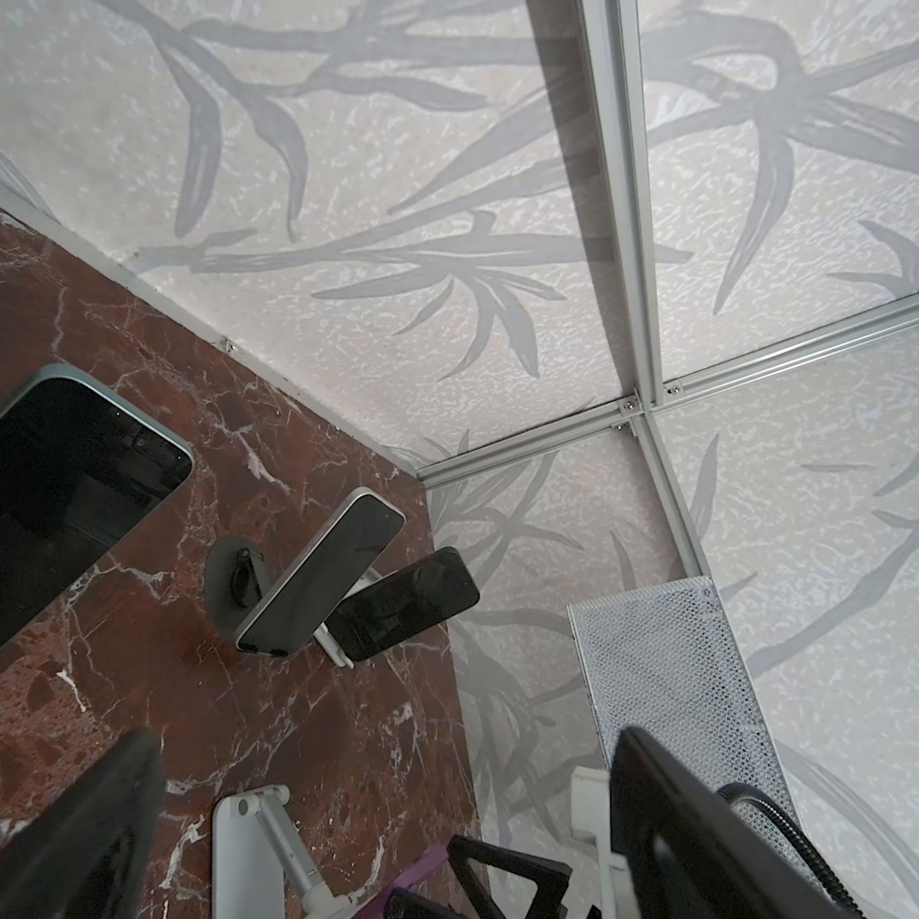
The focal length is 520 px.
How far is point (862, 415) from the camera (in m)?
0.69
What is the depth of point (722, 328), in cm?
68.7
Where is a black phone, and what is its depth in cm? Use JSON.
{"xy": [428, 592], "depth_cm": 50.1}
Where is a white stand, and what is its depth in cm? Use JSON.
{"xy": [259, 846], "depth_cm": 37.2}
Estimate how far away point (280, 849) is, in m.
0.35
